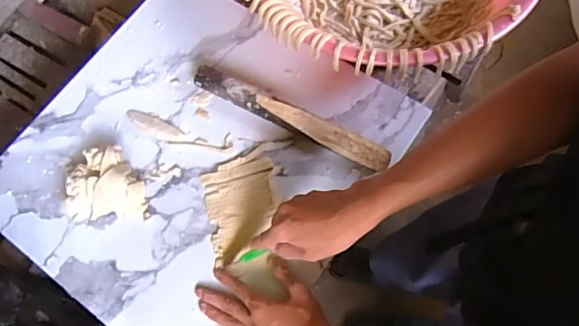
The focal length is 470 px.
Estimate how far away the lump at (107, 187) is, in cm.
66.2
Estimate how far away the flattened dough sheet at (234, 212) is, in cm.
64.7
